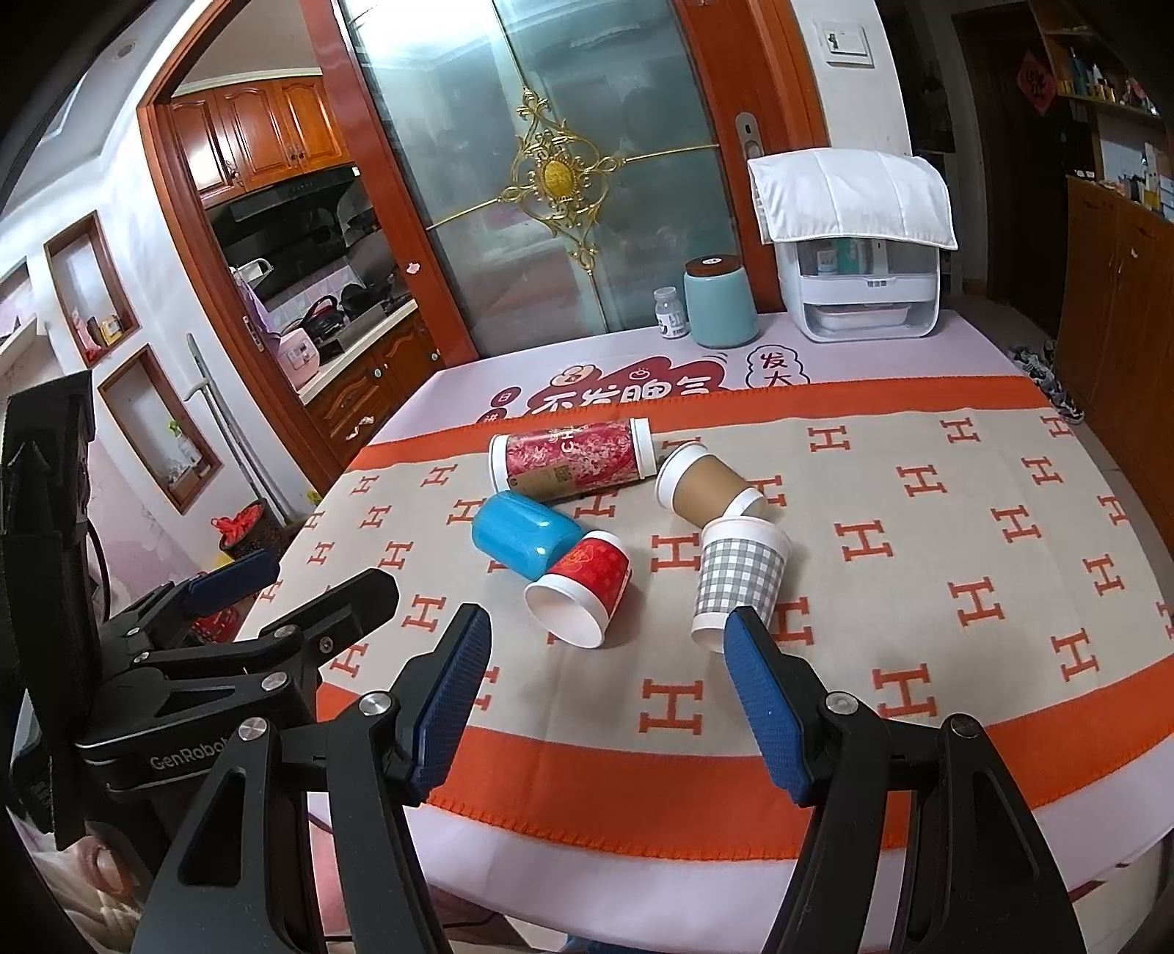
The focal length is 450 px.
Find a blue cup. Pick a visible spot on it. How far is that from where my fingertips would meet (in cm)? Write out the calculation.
Where the fingertips would meet: at (611, 628), depth ≈ 12.9 cm
Blue cup: at (523, 534), depth ≈ 40.9 cm
Forward = object depth - fingertip depth = 40.9 - 12.9 = 28.0 cm
Right of the fingertips ≈ -7.8 cm
Down from the fingertips ≈ -0.9 cm
Distance = √(forward² + right² + down²) = √(28.0² + (-7.8)² + (-0.9)²) = 29.1 cm
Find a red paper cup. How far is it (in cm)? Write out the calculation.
Pixel: (572, 601)
Opposite edges: (547, 629), (629, 558)
Size in pixels = √((629 - 547)² + (629 - 558)²) = 108 px
Physical size ≈ 9.5 cm
Depth = focal length · physical size / size in pixels = 450 · 9.5 / 108 = 39.6 cm
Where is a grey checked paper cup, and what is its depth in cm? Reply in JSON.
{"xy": [743, 551], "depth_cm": 31.3}
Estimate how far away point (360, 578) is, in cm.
13.3
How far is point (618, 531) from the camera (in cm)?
45.4
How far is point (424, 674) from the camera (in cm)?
9.1
